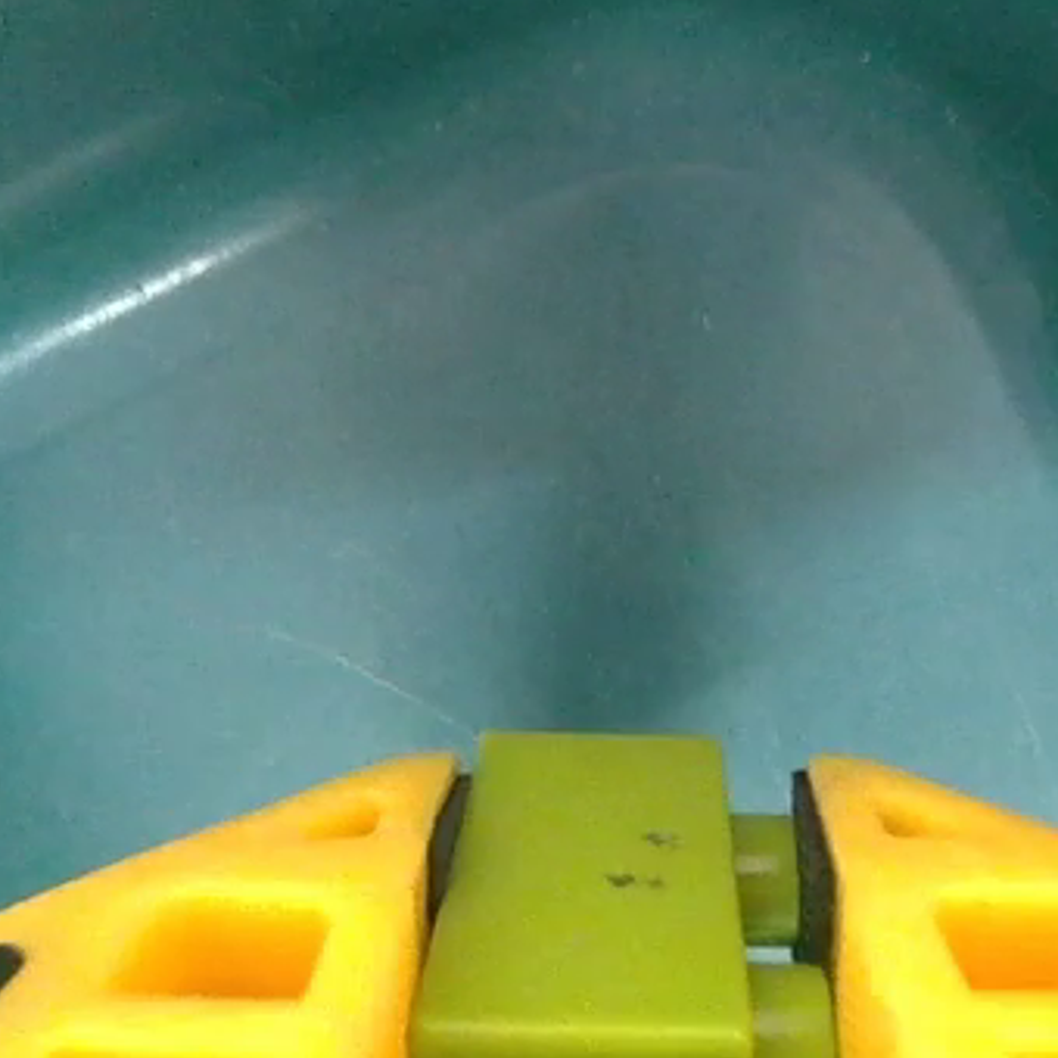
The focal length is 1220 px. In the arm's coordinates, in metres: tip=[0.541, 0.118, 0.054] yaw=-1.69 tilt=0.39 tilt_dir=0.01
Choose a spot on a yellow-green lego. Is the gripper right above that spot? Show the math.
Yellow-green lego: at (577, 928)
Where the gripper would land: (640, 814)
Offset right in the image: about -0.003 m
Offset up in the image: about 0.001 m
Image right, in the arm's axes = (cos(yaw), sin(yaw)) = (cos(-1.69), sin(-1.69)) = (-0.119, -0.993)
Image up, in the arm's axes = (-sin(yaw), cos(yaw)) = (0.993, -0.119)
Move = offset right * image right + offset up * image up = -0.003 * (-0.119, -0.993) + 0.001 * (0.993, -0.119) = (0.001, 0.003) m
Goal = tip + move = (0.541, 0.118) + (0.001, 0.003) = (0.542, 0.121) m
Distance to move = sqrt(0.001^2 + 0.003^2) = 0.003 m
Lined up (within 0.02 m)? 0.003 < 0.02, so yes
